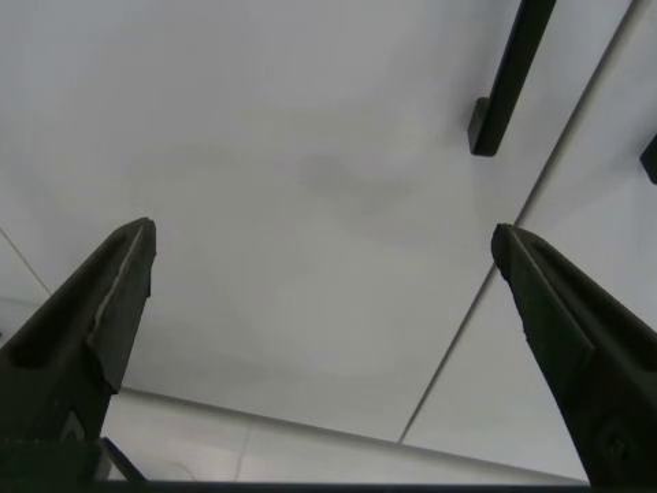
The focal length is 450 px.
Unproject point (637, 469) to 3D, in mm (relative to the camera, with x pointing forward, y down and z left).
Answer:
(78, 37, -51)

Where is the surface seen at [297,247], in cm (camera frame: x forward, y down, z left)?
(31.1, 0.0, 2.3)

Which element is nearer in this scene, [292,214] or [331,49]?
[331,49]

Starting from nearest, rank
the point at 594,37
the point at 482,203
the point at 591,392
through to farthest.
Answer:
the point at 591,392, the point at 594,37, the point at 482,203

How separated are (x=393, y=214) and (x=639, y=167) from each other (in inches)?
4.67

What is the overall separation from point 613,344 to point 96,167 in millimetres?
305

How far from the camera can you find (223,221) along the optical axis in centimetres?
30.8

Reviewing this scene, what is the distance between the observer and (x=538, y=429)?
45.0 cm

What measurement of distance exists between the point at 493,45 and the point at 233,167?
153 mm

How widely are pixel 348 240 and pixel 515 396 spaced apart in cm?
23.5

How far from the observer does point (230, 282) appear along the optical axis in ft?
1.185

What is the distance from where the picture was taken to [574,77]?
0.192 metres

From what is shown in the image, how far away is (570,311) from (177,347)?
44.0 cm

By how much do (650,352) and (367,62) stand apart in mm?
160

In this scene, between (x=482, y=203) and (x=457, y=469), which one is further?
(x=457, y=469)

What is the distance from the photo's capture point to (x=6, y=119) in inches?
10.71

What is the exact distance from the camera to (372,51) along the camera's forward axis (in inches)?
7.78

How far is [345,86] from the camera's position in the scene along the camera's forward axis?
21.3cm

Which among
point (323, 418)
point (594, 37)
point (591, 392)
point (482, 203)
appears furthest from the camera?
point (323, 418)

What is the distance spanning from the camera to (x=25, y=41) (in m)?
0.227

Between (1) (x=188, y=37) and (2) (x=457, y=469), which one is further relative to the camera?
(2) (x=457, y=469)

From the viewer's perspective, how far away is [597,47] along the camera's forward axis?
182 millimetres

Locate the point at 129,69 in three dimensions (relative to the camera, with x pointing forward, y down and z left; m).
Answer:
(0.231, -0.095, 0.107)
